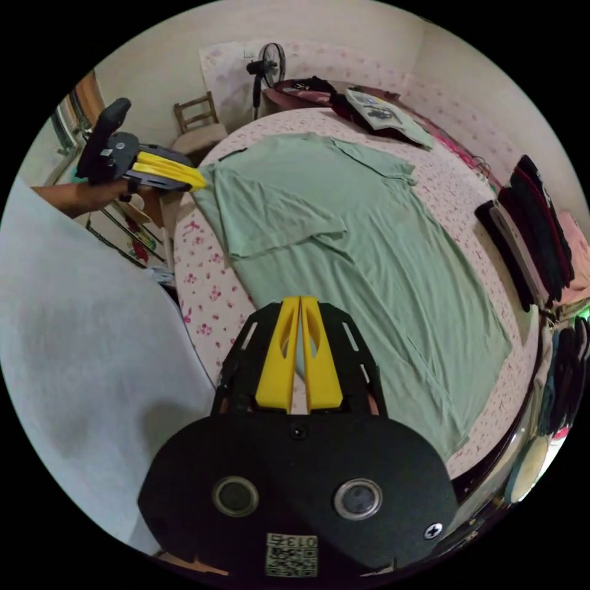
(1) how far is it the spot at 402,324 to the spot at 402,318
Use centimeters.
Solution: 0.8 centimetres
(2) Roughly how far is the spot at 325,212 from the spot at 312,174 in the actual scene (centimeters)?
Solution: 11.3 centimetres
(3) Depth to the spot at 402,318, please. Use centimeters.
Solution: 21.1 centimetres
